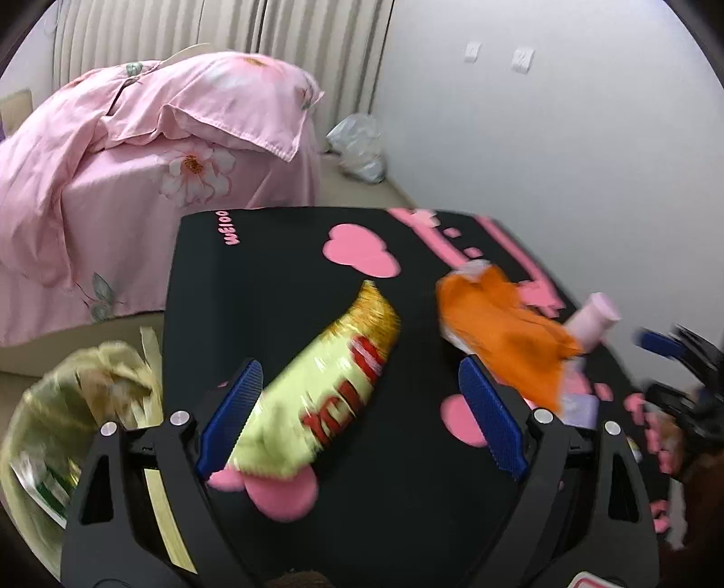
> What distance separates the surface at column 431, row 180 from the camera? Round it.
~51 in.
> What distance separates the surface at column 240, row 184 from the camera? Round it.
~12 in.
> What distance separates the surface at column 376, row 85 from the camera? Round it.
~65 in.
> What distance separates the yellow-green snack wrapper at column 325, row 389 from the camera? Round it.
~5 in.
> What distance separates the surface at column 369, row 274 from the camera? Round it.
~10 in.
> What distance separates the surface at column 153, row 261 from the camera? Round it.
~13 in.
